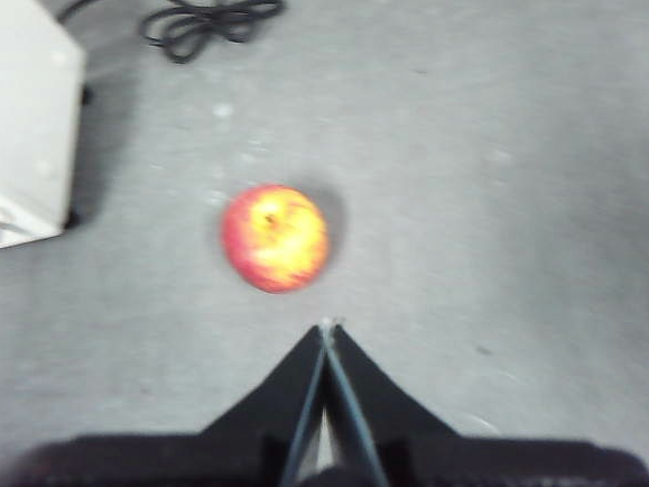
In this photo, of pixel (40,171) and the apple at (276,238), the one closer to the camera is the apple at (276,238).
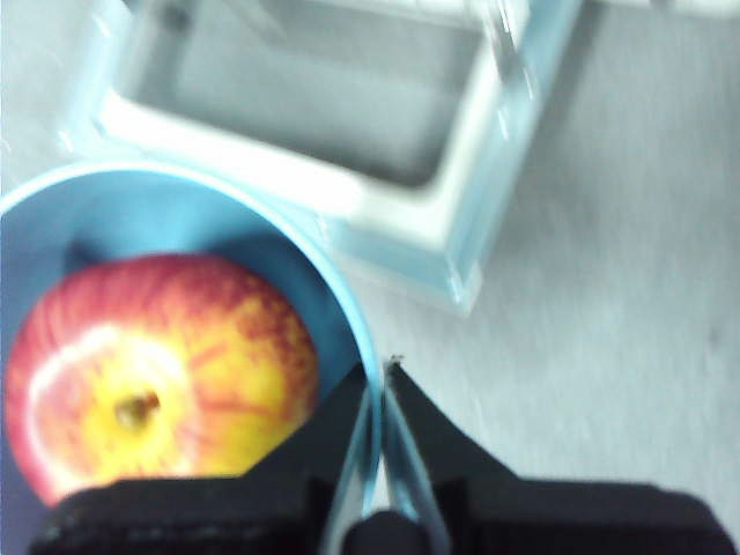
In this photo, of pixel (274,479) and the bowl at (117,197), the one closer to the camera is pixel (274,479).
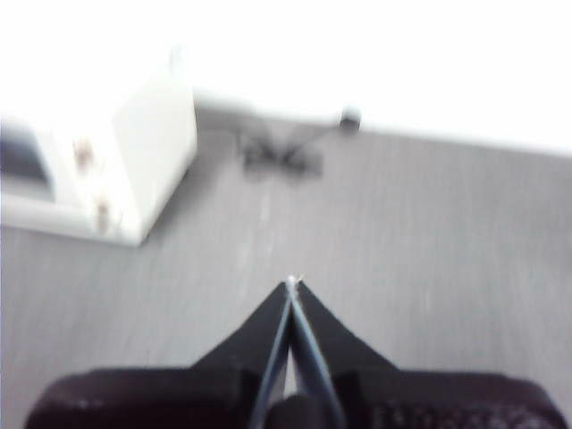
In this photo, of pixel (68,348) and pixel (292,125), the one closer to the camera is pixel (68,348).
